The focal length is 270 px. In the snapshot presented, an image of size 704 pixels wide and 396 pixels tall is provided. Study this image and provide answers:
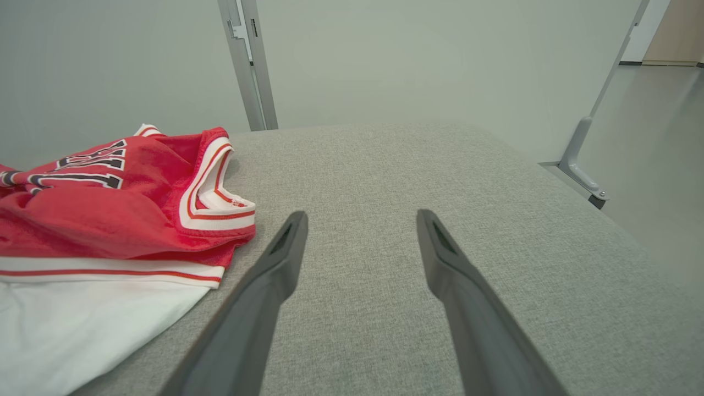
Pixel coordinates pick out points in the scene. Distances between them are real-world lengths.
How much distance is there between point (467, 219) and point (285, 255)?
222 mm

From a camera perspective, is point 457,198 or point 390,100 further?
point 390,100

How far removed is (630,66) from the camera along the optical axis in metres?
2.761

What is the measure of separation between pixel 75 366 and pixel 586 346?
0.314 m

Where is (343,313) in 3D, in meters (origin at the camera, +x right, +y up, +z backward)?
(-0.005, -0.081, -0.187)

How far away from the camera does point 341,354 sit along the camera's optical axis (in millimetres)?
168

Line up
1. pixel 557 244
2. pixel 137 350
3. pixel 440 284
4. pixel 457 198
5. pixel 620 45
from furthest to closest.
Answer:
pixel 620 45 > pixel 457 198 > pixel 557 244 > pixel 137 350 > pixel 440 284

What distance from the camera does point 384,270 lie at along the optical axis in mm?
214

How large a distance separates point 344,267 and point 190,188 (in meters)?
0.174

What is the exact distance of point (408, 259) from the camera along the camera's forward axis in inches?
8.72

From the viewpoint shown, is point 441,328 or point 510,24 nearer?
point 441,328

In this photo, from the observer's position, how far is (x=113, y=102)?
0.634 meters

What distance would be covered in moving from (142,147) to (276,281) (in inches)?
10.15

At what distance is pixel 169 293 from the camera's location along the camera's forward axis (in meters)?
0.185

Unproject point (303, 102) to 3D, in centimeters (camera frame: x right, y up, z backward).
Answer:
(-12.6, 25.2, -72.0)

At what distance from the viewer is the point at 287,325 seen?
18.0 centimetres

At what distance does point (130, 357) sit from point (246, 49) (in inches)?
25.71

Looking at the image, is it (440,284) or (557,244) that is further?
(557,244)

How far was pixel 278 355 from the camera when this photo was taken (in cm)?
16.7

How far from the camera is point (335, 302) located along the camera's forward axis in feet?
0.632

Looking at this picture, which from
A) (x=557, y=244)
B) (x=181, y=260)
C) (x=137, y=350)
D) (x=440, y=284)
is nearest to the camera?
(x=440, y=284)

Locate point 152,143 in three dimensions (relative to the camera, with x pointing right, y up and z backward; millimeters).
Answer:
(-194, 52, -260)

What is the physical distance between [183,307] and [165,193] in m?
0.130
